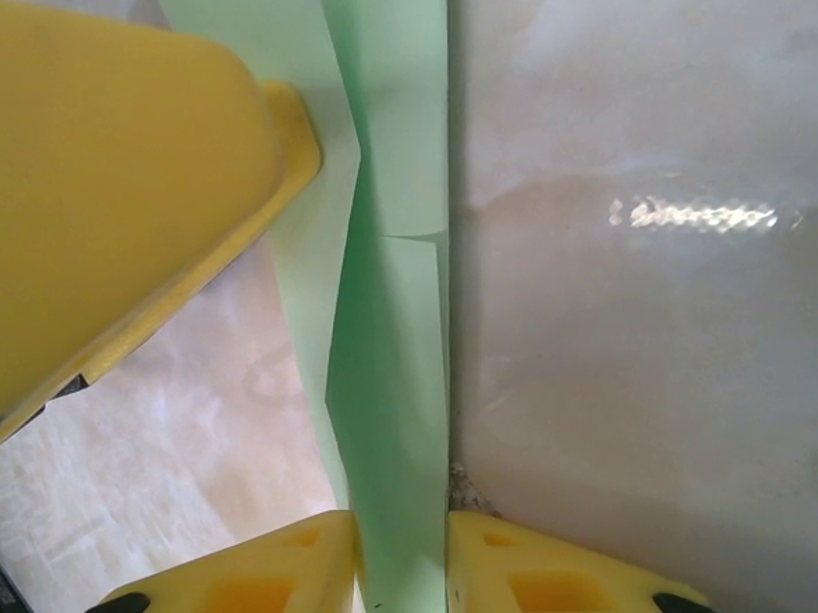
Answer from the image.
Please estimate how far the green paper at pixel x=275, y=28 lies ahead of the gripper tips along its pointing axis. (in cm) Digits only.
3.6
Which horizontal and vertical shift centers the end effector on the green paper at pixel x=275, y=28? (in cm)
left 2.2 / up 7.8
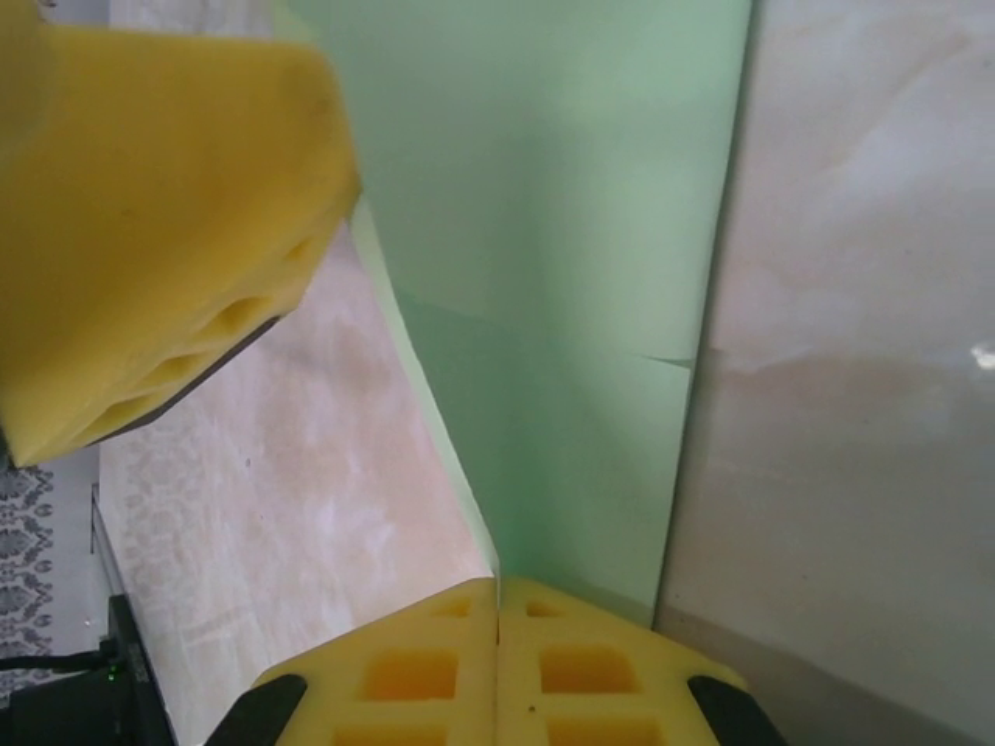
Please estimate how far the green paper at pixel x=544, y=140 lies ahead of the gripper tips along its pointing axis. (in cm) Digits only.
2.4
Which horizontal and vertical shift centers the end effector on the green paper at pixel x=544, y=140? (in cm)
right 0.6 / up 6.5
